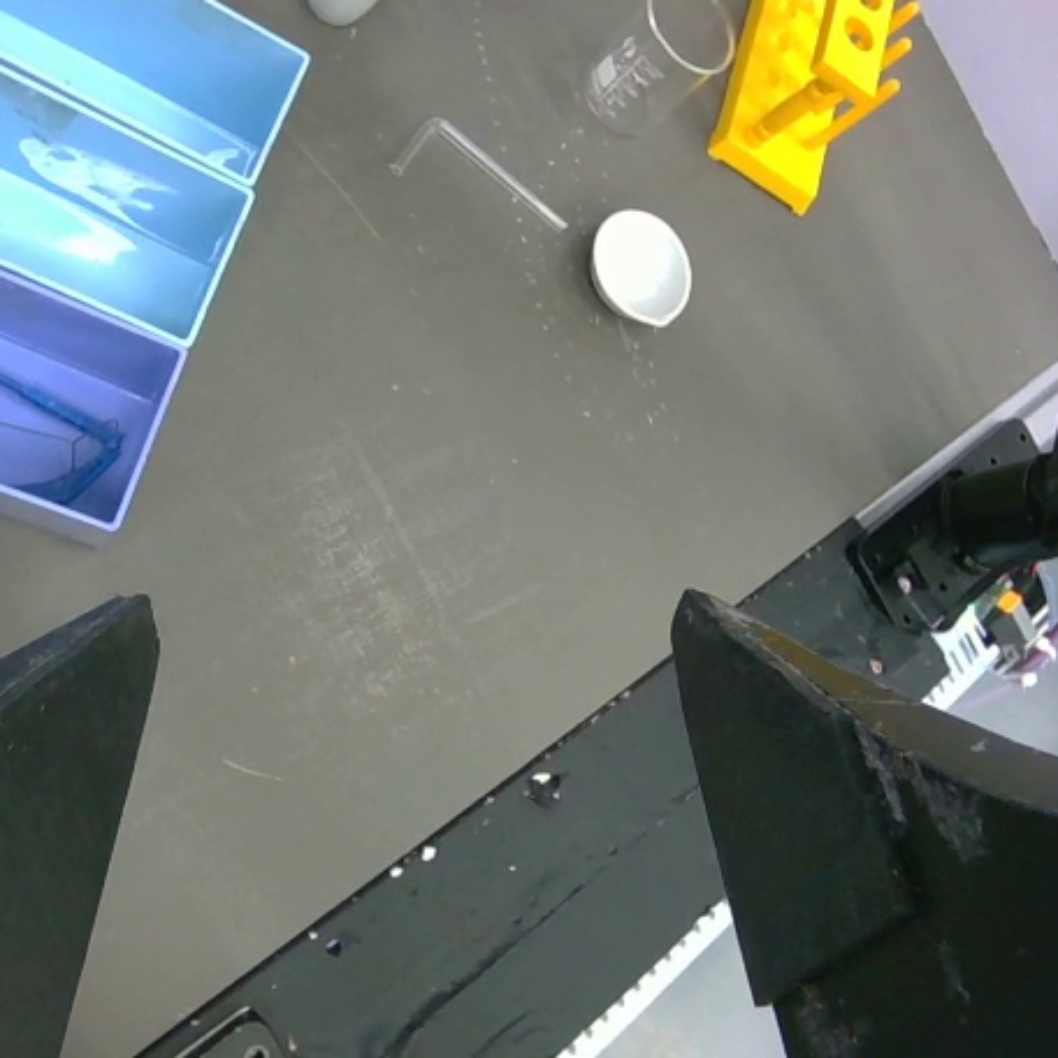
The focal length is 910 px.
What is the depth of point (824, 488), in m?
0.55
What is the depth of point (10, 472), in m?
0.37
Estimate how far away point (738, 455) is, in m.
0.53
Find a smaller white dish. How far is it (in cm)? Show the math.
Location: (641, 267)
Edges: (641, 212), (641, 321)
Size in pixels = 321 - 212 = 109 px
Physical size ≈ 6.2 cm
Distance from the camera = focal length · physical size / size in pixels = 910 · 6.2 / 109 = 51.8 cm
